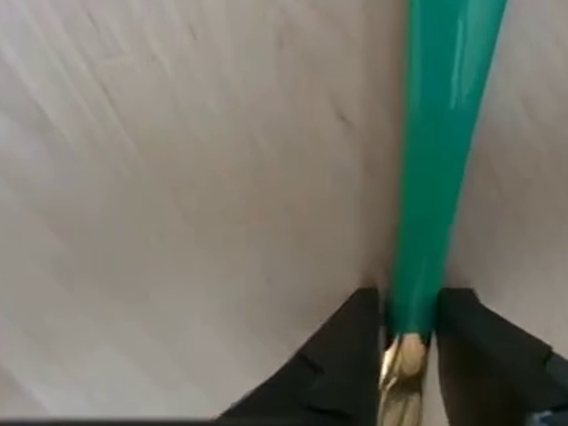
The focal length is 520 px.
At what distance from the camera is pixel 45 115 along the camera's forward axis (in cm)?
9.5

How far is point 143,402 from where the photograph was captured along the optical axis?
4.53 inches

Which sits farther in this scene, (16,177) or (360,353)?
(16,177)

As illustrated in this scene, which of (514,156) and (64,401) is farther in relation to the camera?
(64,401)

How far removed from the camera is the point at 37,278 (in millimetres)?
107

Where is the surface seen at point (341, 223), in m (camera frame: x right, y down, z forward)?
(0.011, 0.002, 0.096)

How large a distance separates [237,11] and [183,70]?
0.52 inches

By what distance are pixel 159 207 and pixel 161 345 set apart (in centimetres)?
3.0

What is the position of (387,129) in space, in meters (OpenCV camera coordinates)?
(0.018, -0.014, 0.089)

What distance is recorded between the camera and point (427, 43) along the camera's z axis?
0.273 feet

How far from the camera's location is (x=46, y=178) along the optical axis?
0.099m

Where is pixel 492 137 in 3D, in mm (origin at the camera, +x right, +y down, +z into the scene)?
(36, -13, 88)

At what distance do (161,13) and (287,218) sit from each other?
4.0 centimetres

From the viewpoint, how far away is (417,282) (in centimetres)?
9.4

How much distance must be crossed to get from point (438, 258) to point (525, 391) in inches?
1.40

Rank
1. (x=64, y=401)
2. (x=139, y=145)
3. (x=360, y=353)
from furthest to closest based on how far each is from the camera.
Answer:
(x=64, y=401)
(x=139, y=145)
(x=360, y=353)

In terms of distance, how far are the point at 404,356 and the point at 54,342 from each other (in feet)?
0.234

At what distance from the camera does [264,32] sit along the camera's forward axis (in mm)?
86

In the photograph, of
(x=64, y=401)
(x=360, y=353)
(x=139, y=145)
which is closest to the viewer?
(x=360, y=353)

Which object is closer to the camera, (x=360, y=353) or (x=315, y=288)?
(x=360, y=353)

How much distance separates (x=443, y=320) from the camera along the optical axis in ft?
0.303

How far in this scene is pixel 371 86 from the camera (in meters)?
0.087

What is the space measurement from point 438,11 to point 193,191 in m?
0.052
